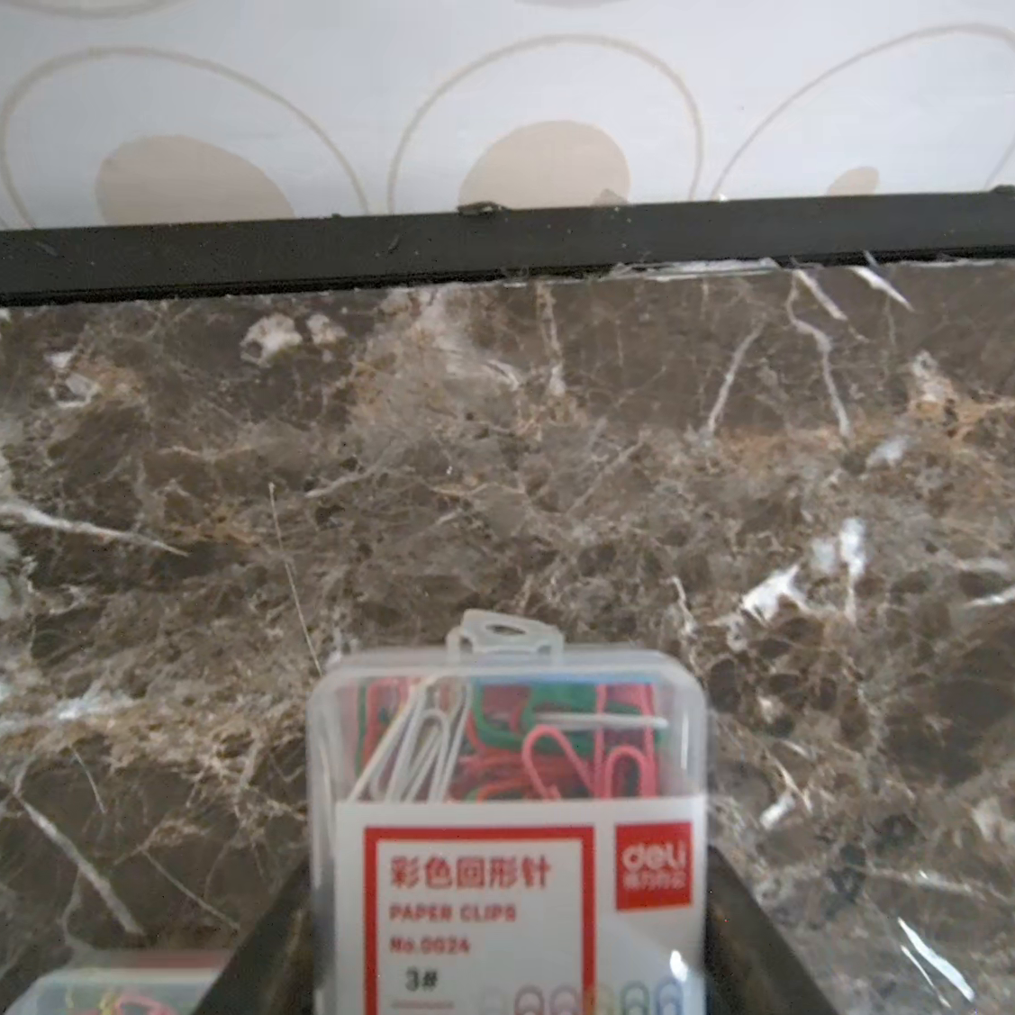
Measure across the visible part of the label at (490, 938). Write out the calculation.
Actual size ≈ 4.6 cm
Edge pixels: (335, 938), (702, 938)
Size in pixels = 702 − 335 = 367 px
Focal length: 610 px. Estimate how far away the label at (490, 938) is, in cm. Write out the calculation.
Distance from the camera = focal length × actual size / size in pixels = 610 × 4.6 / 367 = 7.6 cm
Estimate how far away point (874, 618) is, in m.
0.17
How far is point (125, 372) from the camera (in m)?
0.17
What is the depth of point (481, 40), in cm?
15.4
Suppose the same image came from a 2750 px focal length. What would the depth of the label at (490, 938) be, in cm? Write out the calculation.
Distance from the camera = focal length × actual size / size in pixels = 2750 × 4.6 / 367 = 34.5 cm
